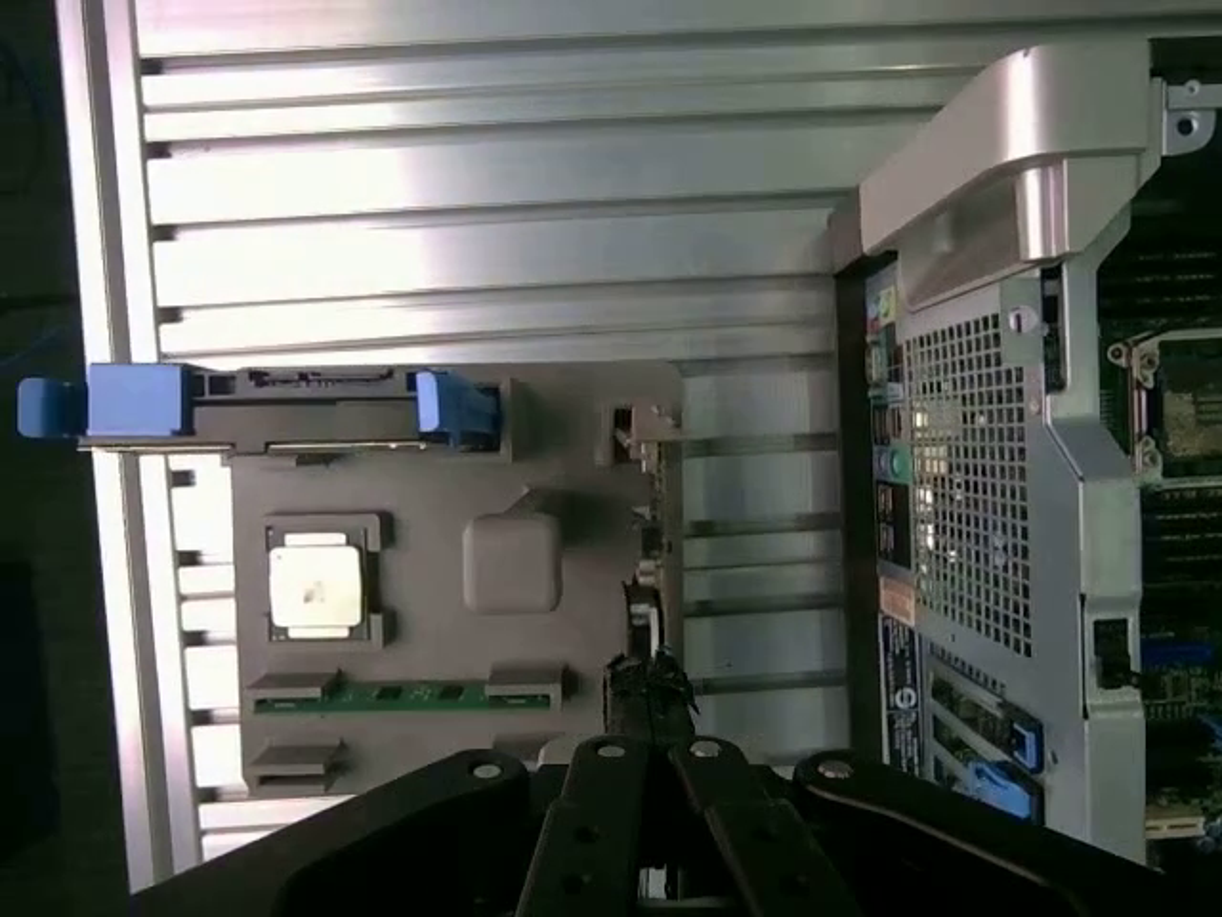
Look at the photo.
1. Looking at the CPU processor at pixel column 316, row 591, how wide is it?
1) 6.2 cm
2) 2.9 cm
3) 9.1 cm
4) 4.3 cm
4
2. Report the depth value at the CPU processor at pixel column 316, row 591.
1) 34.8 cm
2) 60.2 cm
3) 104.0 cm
1
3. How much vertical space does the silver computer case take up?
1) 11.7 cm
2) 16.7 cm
2
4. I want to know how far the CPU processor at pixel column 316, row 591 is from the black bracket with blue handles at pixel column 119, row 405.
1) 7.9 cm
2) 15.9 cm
2
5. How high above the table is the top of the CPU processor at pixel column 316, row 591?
2.3 cm
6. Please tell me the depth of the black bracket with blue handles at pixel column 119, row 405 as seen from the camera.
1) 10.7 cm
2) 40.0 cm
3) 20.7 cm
3
